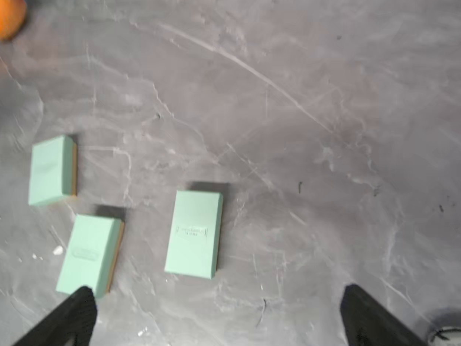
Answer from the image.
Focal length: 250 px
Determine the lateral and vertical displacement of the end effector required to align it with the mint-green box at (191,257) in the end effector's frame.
left by 2.1 cm / down by 11.2 cm
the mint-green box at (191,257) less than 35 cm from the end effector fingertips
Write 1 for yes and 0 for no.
1
